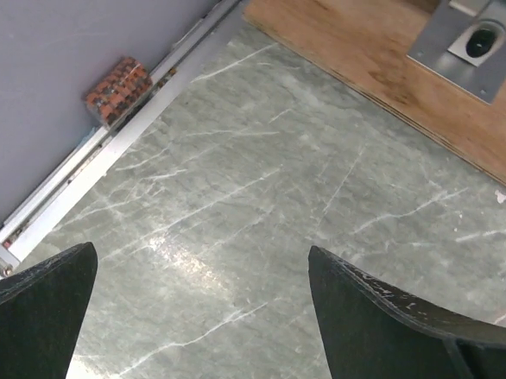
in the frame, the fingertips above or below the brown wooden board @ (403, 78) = Below.
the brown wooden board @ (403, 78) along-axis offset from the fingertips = 274 mm.
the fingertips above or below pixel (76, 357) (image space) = Above.
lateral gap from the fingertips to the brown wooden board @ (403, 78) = 201 mm to the right.
